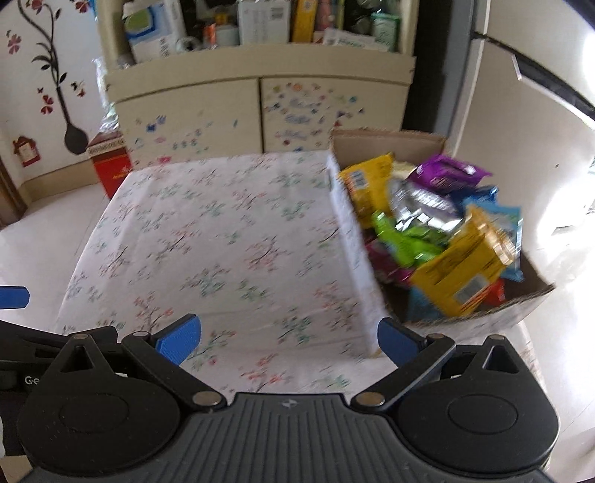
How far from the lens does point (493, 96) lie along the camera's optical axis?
12.16 inches

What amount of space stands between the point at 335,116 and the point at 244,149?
17.7 cm

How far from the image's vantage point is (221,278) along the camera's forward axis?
0.300m

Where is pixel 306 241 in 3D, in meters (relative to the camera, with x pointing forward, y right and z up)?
(0.336, 0.019, 0.016)

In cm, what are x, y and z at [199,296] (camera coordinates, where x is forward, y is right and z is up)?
(28.5, -9.8, -4.5)

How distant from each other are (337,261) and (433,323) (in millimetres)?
142

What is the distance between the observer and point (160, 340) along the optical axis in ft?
0.298

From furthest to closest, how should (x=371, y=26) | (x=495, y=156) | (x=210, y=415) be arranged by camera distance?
(x=495, y=156) > (x=371, y=26) > (x=210, y=415)

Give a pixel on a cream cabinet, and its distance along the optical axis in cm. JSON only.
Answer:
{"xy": [257, 104], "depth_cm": 41.7}

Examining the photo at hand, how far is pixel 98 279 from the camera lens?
0.296 metres

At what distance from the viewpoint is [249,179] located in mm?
434

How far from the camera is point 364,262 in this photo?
24.5 centimetres

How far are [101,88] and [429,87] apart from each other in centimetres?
82.3

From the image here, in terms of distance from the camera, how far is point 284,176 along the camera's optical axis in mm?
437

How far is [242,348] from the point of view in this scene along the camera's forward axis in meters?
0.248

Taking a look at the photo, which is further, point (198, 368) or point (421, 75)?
point (421, 75)

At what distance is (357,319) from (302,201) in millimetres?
193

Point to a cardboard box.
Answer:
(350,230)

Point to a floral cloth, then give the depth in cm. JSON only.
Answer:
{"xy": [208, 242], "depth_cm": 33.7}

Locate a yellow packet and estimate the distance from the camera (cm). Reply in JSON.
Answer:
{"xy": [461, 268], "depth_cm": 18.3}

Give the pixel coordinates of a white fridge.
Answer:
(521, 93)

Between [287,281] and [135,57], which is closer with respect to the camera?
[287,281]
